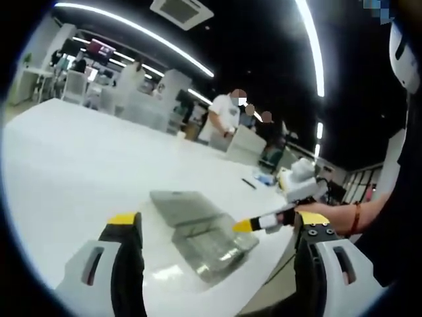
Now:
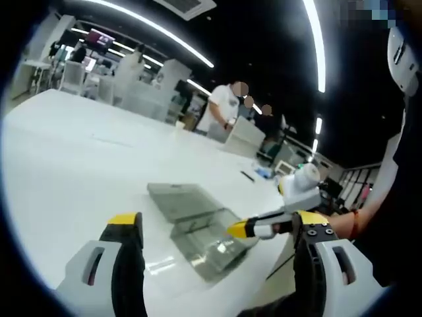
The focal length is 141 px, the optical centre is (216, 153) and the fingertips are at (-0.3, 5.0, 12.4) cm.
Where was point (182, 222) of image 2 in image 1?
[183, 227]
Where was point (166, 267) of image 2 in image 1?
[166, 268]
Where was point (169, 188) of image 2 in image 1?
[170, 195]
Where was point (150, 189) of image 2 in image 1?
[152, 197]
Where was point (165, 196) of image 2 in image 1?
[167, 203]
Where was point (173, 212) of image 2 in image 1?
[174, 218]
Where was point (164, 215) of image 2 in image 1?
[165, 220]
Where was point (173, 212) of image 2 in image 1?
[174, 217]
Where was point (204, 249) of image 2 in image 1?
[204, 252]
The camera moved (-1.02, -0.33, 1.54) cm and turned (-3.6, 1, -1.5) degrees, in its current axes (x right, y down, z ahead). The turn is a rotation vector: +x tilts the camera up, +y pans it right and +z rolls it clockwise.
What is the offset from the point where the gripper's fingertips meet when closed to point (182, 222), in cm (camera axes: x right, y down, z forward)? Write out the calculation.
Same point in image 1: (183, 227)
Lens distortion: too large to triangulate
Depth ≈ 23.1 cm
Right of the camera ≈ -6.3 cm
Down from the camera ≈ 12.8 cm
From the fingertips = (right, down, depth) − fingertips = (-6.3, 12.8, 23.1) − (-0.3, 5.0, 12.4) = (-6.0, 7.8, 10.7) cm
Between the fingers? no
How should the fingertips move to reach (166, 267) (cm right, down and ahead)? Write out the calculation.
Same point in image 1: (166, 268)
Lens distortion: noticeable, but triangulation still works here
Corrected for the turn = (166, 268) rotated by (3.6, -1, 1.5) degrees = (163, 253)
Shift in y = 253 − 267 = -14 px
Pixels from centre = 253 − 153 = 100 px
Depth = (focal length × move down − pixels from centre × move ahead) / shift = (141 × (-0.33) − 100 × 1.54) / (-14) = (-46.53 − 154) / (-14) = -200.53 / (-14) = 14.3 cm
Right of the camera ≈ -7.4 cm
Down from the camera ≈ 16.7 cm
From the fingertips = (right, down, depth) − fingertips = (-7.4, 16.7, 14.3) − (-0.3, 5.0, 12.4) = (-7.1, 11.7, 1.9) cm
Between the fingers? no
